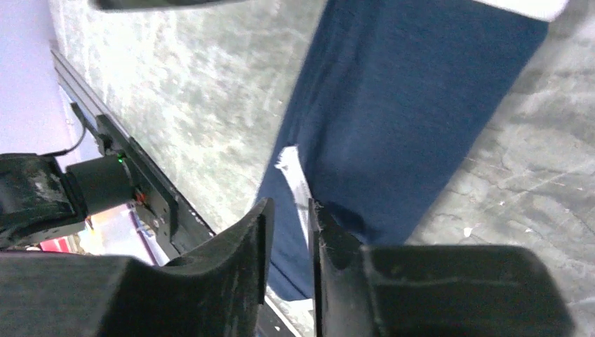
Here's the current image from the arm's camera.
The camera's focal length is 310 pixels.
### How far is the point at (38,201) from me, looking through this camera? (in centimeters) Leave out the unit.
28.9

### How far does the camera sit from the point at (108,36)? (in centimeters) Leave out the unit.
32.4

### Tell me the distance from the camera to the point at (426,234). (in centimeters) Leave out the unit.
13.8

